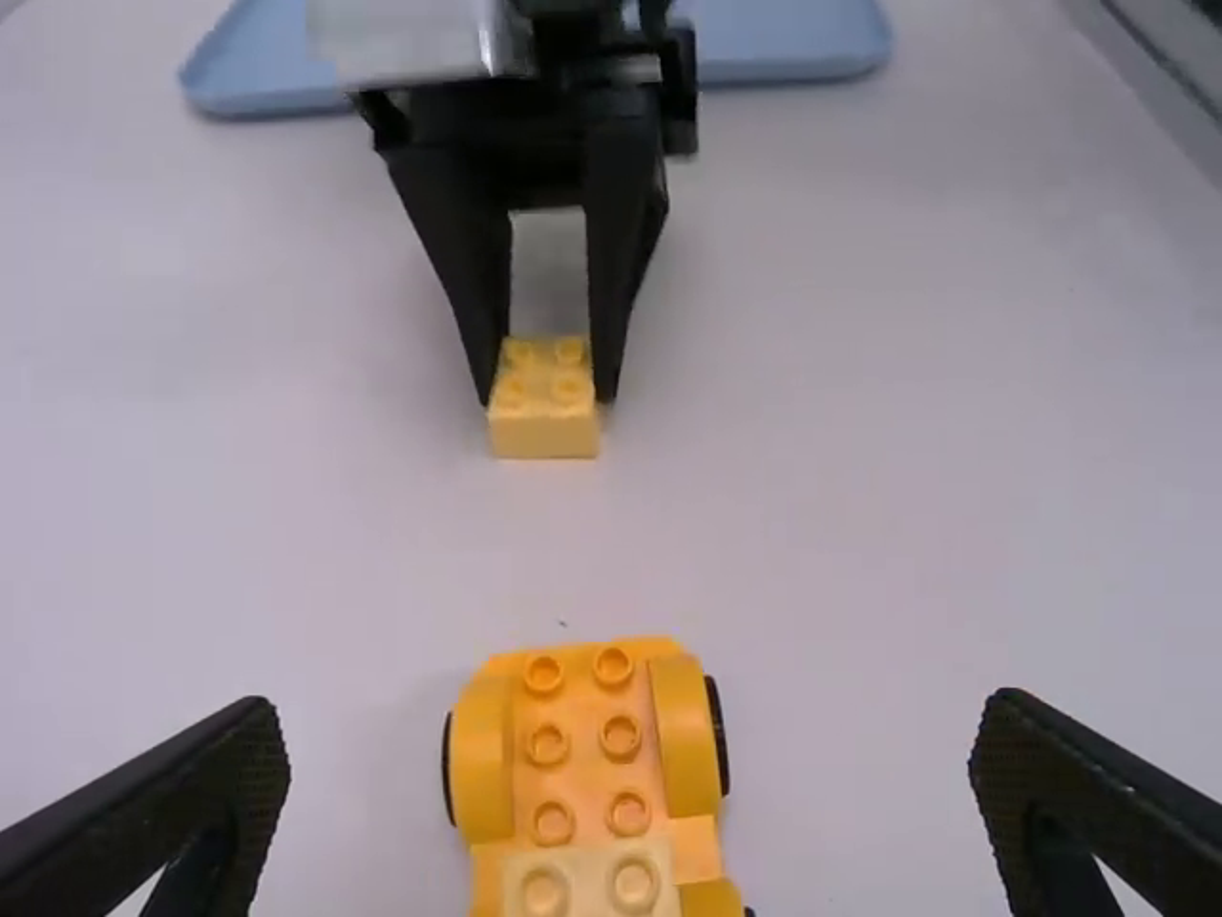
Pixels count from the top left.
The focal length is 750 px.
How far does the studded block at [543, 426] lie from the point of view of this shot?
Around 231 mm.

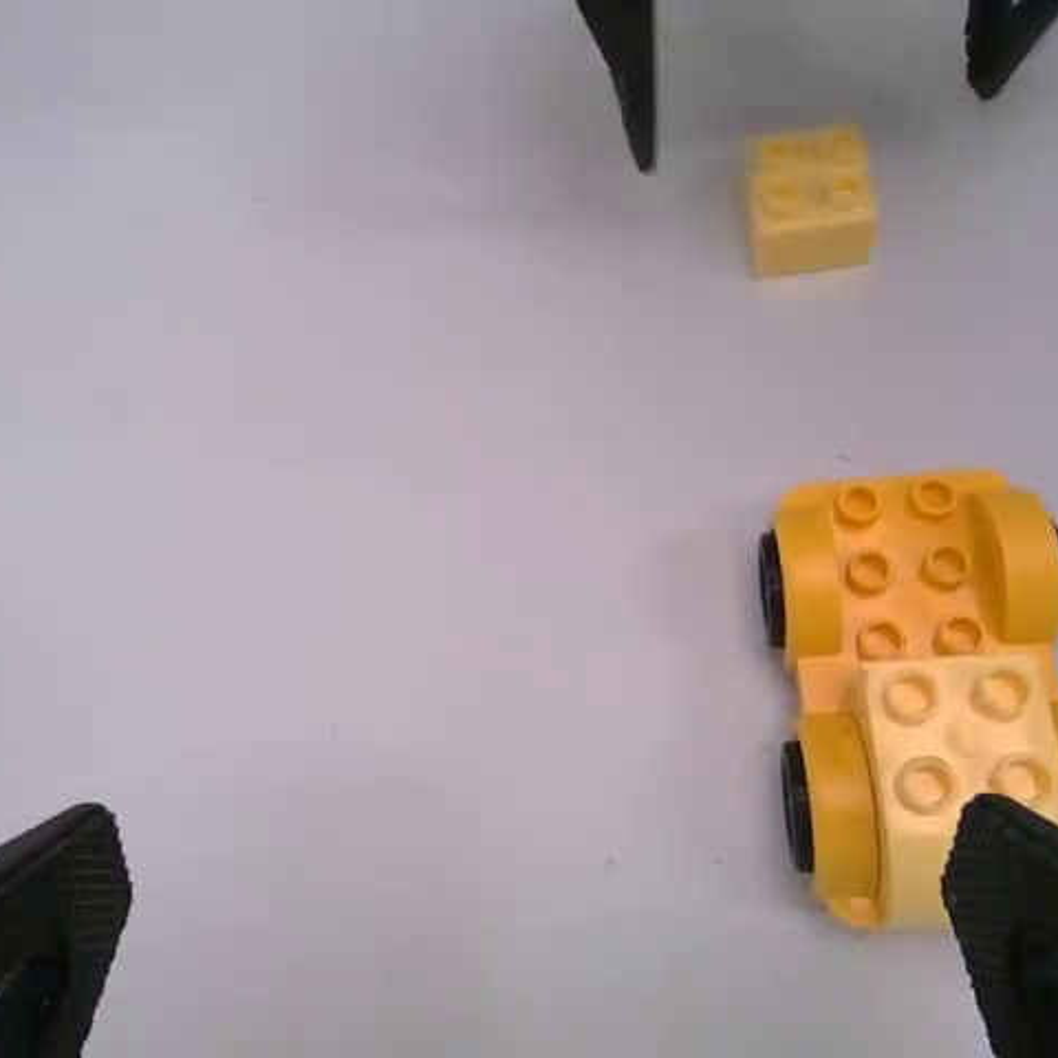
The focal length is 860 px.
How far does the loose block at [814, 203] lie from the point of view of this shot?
Around 235 mm.

